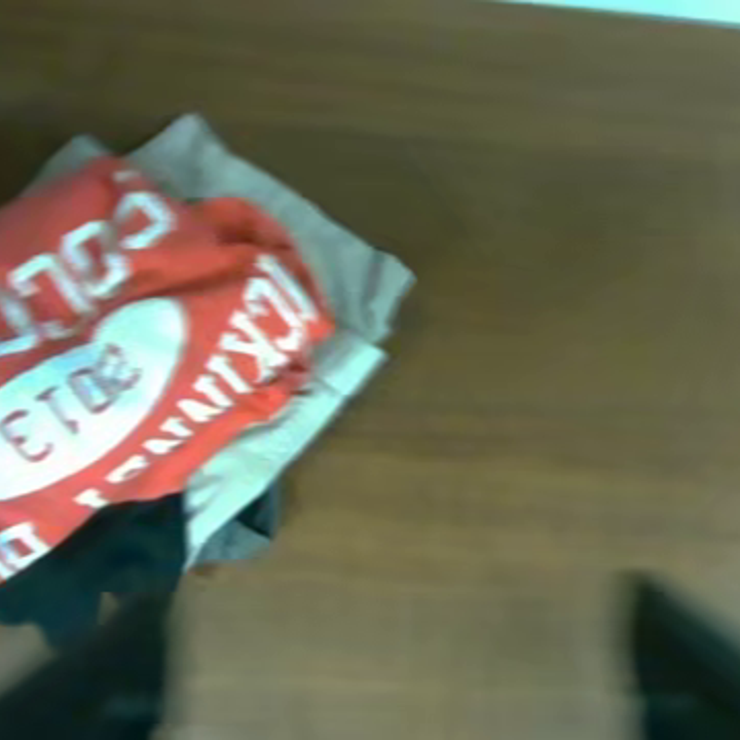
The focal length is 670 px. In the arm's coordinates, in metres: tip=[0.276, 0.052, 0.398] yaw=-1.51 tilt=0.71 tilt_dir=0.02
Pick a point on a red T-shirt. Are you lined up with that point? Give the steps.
Red T-shirt: at (11, 401)
Spot straight below the gripper: (380, 557)
Gap right in the image ≈ -0.178 m
Gap up in the image ≈ 0.073 m
Image right, in the arm's axes = (cos(yaw), sin(yaw)) = (cos(-1.51), sin(-1.51)) = (0.061, -0.998)
Image up, in the arm's axes = (-sin(yaw), cos(yaw)) = (0.998, 0.061)
Move = gap right × image right + gap up × image up = -0.178 × (0.061, -0.998) + 0.073 × (0.998, 0.061) = (0.062, 0.182) m
Target = tip + move = (0.276, 0.052) + (0.062, 0.182) = (0.338, 0.234) m
Length of the move = √(0.062² + 0.182²) = 0.192 m
Lined up (within 0.02 m)? 0.192 ≥ 0.02, so no
